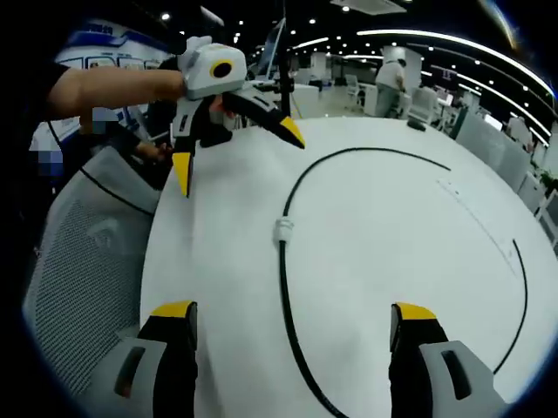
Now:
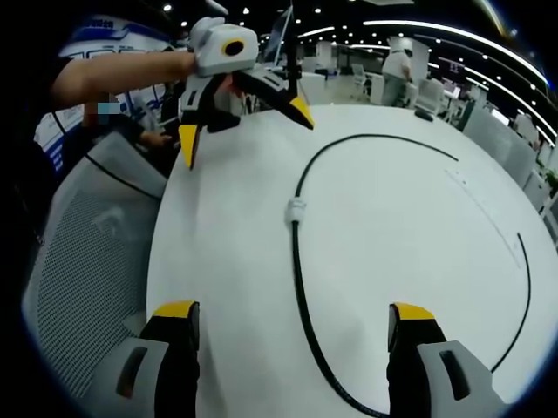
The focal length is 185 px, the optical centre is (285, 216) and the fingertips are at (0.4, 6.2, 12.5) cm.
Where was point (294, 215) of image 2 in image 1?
[282, 234]
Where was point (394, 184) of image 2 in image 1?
[385, 198]
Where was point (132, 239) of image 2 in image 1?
[125, 252]
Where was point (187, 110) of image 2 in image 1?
[179, 136]
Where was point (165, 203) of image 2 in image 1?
[157, 219]
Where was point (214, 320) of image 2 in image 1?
[212, 326]
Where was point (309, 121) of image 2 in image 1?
[300, 140]
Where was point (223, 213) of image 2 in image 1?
[215, 230]
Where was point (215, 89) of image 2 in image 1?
[207, 107]
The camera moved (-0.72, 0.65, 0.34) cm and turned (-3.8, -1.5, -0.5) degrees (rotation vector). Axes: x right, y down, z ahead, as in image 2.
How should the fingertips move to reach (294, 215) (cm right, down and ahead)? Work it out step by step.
Same point in image 1: (282, 234)
Lens distortion: small
Without the rotation = (282, 234) rotated by (3.8, 1.5, 0.5) degrees = (287, 222)
Parallax in x = 287 - 294 = -7 px, too small to triangulate
Depth ≈ 21.1 cm
Right of the camera = (x - centre x) × depth / focal length = (294 - 285) × 21.1 / 185 = 1.0 cm
Down from the camera = (y - centre y) × depth / focal length = (215 - 216) × 21.1 / 185 = -0.1 cm
Offset = (right, down, depth) - fingertips = (1.0, -0.1, 21.1) - (0.4, 6.2, 12.5) = (0.6, -6.3, 8.6) cm
Between the fingers? no
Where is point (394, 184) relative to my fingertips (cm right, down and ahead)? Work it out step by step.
Same point in image 1: (385, 198)
Lens distortion: too large to triangulate
Depth ≈ 26.1 cm
Right of the camera ≈ 17.7 cm
Down from the camera ≈ -5.3 cm
Offset = (right, down, depth) - fingertips = (17.7, -5.3, 26.1) - (0.4, 6.2, 12.5) = (17.3, -11.5, 13.6) cm
Between the fingers? no
